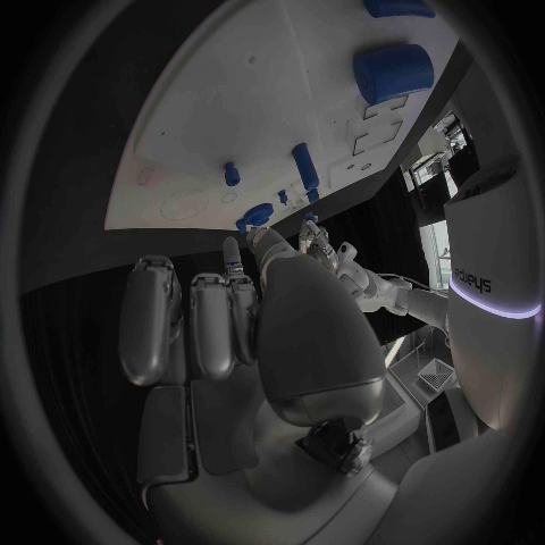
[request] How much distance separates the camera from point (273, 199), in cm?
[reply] 27.4
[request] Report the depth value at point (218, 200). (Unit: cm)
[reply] 19.7
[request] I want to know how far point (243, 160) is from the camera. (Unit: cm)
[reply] 12.4
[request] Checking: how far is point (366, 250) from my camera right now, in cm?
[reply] 133.1
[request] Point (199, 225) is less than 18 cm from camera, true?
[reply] no
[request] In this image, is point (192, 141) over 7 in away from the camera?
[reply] no
